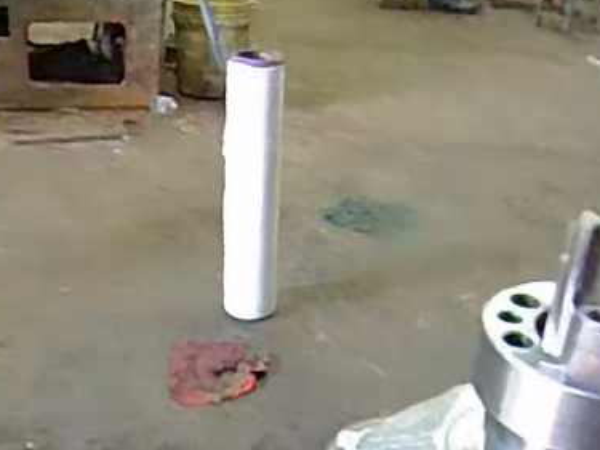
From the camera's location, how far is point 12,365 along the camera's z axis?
1641 millimetres

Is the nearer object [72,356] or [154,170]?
[72,356]

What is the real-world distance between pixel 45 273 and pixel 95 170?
0.787 meters

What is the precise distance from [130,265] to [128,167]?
70.6 centimetres

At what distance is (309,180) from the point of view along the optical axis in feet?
7.613

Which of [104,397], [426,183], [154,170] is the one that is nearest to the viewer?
[104,397]

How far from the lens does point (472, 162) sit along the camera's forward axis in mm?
2400

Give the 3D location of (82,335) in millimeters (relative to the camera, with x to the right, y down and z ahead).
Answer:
(-434, 220, 1752)

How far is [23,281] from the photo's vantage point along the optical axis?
6.161ft

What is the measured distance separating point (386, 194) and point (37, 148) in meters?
1.145

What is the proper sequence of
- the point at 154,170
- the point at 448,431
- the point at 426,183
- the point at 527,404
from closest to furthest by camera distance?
the point at 527,404 < the point at 448,431 < the point at 426,183 < the point at 154,170

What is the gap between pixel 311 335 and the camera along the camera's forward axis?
1.718 meters

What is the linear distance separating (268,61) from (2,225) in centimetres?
106.9

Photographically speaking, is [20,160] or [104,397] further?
[20,160]

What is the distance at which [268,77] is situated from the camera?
62.04 inches

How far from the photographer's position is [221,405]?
4.949ft

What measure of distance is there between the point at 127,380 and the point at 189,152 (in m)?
1.184

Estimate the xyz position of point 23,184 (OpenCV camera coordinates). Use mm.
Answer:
(-813, -118, 2581)

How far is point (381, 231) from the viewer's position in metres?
2.168

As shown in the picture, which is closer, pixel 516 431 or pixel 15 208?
pixel 516 431

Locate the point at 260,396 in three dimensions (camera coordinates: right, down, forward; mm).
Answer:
(-69, 292, 1521)

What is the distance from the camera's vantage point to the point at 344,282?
196.7 cm

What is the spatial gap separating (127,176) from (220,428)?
1.306 metres
